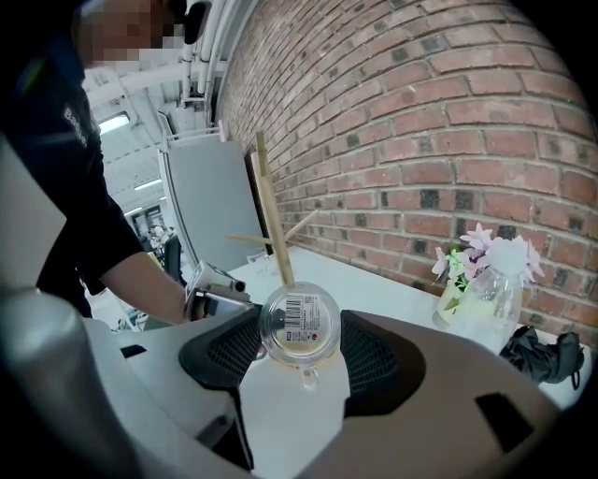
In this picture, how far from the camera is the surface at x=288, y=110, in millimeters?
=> Approx. 481 millimeters.
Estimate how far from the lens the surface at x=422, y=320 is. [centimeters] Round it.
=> Approx. 22 centimeters.
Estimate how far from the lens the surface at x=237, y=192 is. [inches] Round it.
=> Approx. 36 inches.
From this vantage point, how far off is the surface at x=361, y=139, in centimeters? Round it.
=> Approx. 32 centimeters.
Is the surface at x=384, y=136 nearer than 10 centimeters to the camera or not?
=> No.
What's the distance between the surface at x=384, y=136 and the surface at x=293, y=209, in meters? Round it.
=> Approx. 0.51 meters.
